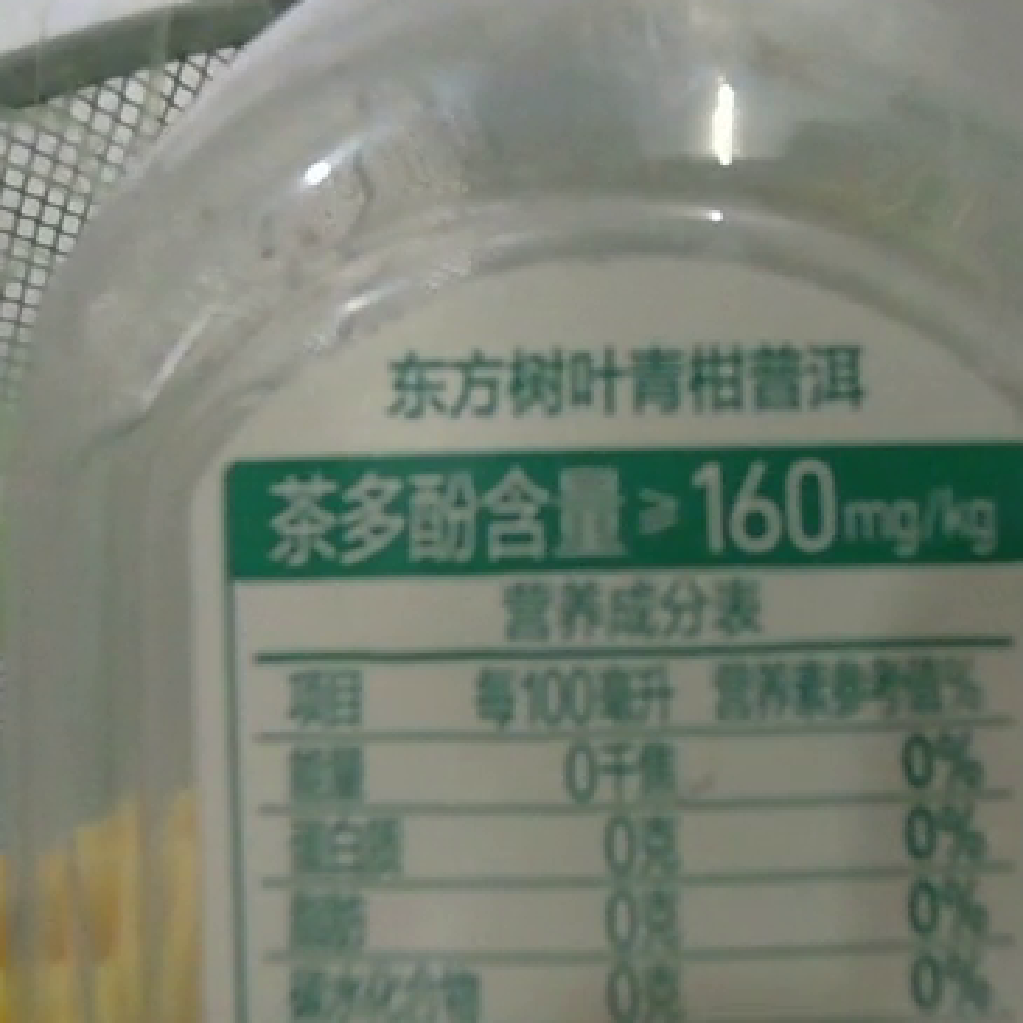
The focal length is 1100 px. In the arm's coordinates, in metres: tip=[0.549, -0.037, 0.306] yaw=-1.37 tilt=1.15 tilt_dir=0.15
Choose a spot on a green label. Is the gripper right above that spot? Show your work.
Green label: at (836, 503)
Spot straight below the gripper: (691, 833)
Gap right in the picture ≈ 0.002 m
Gap up in the picture ≈ -0.001 m
Picture right, in the arm's axes = (cos(yaw), sin(yaw)) = (cos(-1.37), sin(-1.37)) = (0.199, -0.980)
Picture up, in the arm's axes = (-sin(yaw), cos(yaw)) = (0.980, 0.199)
Move = gap right × picture right + gap up × picture up = 0.002 × (0.199, -0.980) + (-0.001) × (0.980, 0.199) = (-0.001, -0.002) m
Target = tip + move = (0.549, -0.037) + (-0.001, -0.002) = (0.548, -0.039) m
Distance to move = √((-0.001)² + (-0.002)²) = 0.002 m
Lined up (within 0.02 m)? 0.002 < 0.02, so yes
